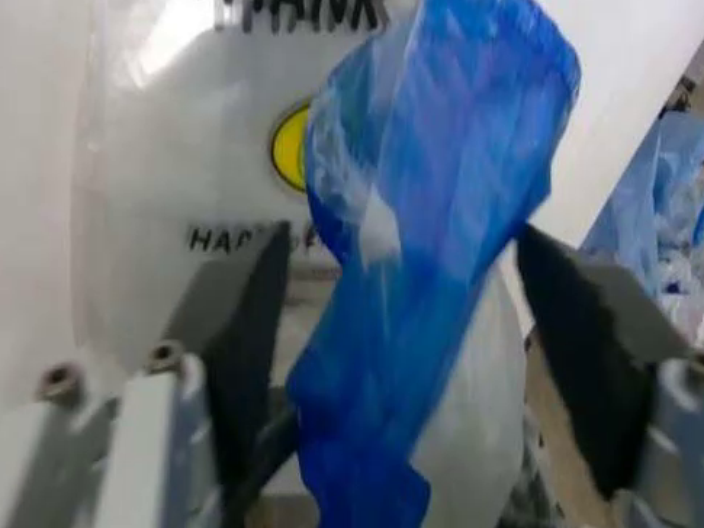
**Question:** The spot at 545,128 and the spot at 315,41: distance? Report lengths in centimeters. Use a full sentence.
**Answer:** The 3D distance between the spot at 545,128 and the spot at 315,41 comes to 23.5 centimeters.

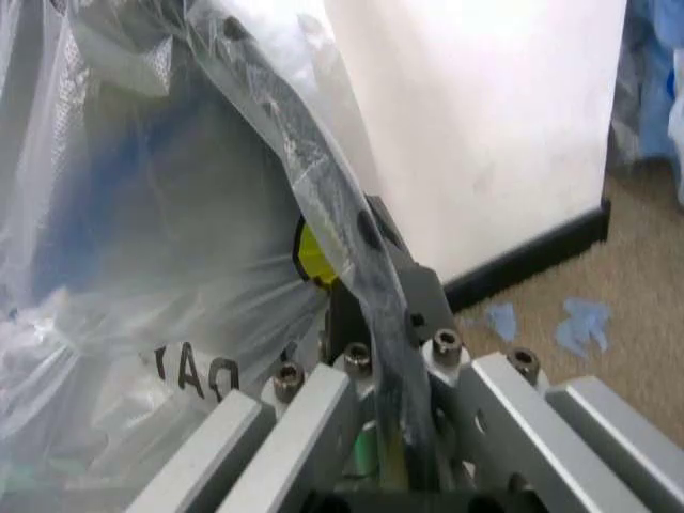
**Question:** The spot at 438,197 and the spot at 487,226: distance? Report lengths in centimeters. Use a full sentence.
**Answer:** The 3D distance between the spot at 438,197 and the spot at 487,226 comes to 9.0 centimeters.

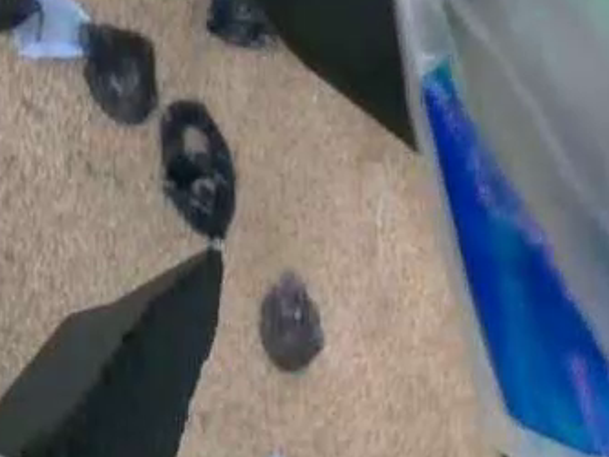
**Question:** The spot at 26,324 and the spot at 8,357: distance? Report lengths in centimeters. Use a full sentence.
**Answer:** The 3D distance between the spot at 26,324 and the spot at 8,357 comes to 1.8 centimeters.

